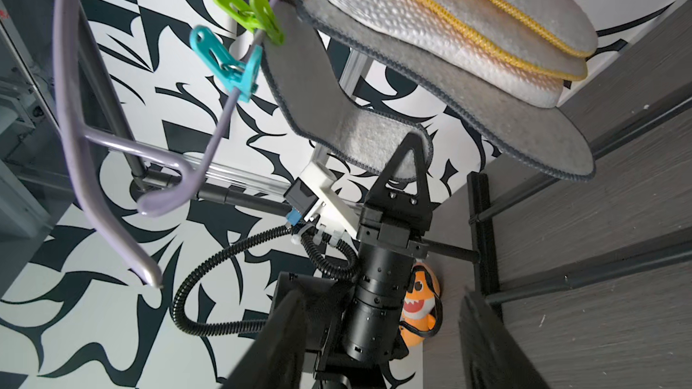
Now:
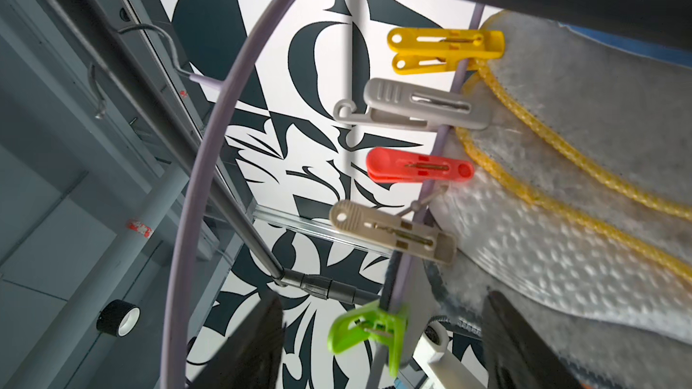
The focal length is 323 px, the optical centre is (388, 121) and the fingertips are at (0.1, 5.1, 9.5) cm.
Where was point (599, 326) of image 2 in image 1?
[398, 43]
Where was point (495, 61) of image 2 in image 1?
out of view
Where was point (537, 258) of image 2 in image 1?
out of view
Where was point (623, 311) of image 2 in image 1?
[410, 32]
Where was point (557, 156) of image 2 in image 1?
out of view
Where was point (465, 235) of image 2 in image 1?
out of view
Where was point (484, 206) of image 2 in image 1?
out of view
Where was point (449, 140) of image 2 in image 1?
out of view
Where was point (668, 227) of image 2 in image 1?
out of view
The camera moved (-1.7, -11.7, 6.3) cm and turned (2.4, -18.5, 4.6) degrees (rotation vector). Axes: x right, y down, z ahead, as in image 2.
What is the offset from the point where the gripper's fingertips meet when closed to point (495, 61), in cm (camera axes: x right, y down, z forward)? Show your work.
Match in image 1: out of view, so can't triangulate
Depth by eye ~ 15.8 cm
Right of the camera ~ 5.3 cm
Down from the camera ~ -2.7 cm
Offset = (right, down, depth) - fingertips = (5.3, -2.7, 15.8) - (0.1, 5.1, 9.5) = (5.2, -7.8, 6.3) cm
Between the fingers? no
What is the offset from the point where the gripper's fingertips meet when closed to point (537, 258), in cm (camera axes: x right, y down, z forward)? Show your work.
Match in image 1: out of view, so can't triangulate
Depth by eye ~ 13.2 cm
Right of the camera ~ 6.1 cm
Down from the camera ~ 5.2 cm
Offset = (right, down, depth) - fingertips = (6.1, 5.2, 13.2) - (0.1, 5.1, 9.5) = (6.0, 0.1, 3.7) cm
Between the fingers? no
